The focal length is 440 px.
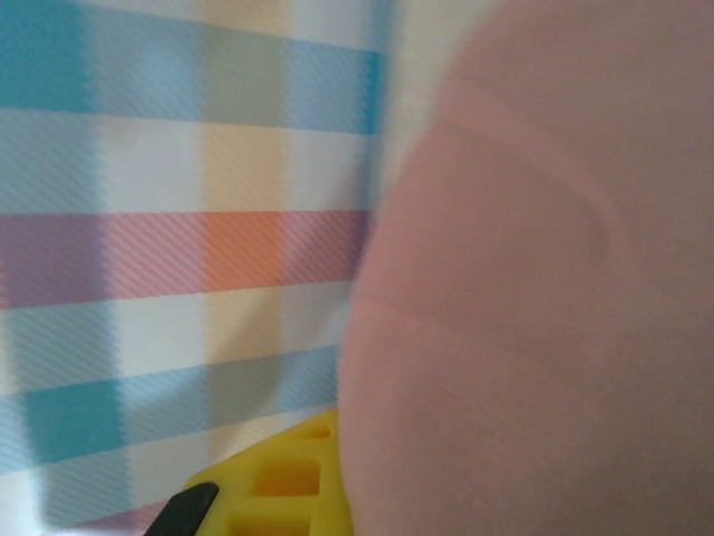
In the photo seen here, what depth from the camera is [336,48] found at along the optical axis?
458 mm

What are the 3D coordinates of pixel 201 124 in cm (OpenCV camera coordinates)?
(-14.5, -14.0, 42.2)

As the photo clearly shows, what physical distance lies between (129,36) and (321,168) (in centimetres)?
21.4

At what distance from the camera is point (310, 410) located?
578 millimetres

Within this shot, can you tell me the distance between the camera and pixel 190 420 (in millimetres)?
503

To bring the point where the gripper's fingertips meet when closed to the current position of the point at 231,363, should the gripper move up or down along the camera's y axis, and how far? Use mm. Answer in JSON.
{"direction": "down", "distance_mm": 73}

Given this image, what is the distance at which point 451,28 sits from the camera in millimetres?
323

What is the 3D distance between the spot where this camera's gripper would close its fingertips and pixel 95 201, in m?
0.399

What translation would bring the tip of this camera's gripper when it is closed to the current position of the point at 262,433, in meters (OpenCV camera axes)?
(-0.114, 0.173, 0.461)

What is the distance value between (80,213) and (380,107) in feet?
1.070

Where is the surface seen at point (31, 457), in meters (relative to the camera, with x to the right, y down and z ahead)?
(-0.321, 0.188, 0.435)

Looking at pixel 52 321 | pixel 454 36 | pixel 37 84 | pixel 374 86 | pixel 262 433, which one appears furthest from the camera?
pixel 262 433

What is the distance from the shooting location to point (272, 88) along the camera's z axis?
442 mm

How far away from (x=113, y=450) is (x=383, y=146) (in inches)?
17.05

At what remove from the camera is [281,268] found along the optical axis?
1.643ft

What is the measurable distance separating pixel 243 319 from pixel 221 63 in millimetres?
267

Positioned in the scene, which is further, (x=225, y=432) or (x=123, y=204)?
(x=225, y=432)

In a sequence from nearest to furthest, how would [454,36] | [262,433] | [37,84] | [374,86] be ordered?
[454,36]
[37,84]
[374,86]
[262,433]

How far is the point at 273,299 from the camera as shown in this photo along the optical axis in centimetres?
50.7

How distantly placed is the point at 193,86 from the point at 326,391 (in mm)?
392

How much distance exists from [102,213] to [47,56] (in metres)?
0.133

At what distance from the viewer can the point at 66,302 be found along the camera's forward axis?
0.411 meters

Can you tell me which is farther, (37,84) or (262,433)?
(262,433)

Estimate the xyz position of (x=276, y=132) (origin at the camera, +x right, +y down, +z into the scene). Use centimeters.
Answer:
(-7.9, -14.2, 45.5)

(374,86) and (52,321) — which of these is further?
(374,86)

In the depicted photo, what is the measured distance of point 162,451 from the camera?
497 mm

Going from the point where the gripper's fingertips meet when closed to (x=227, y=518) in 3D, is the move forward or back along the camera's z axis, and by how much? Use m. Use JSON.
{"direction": "back", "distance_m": 0.037}
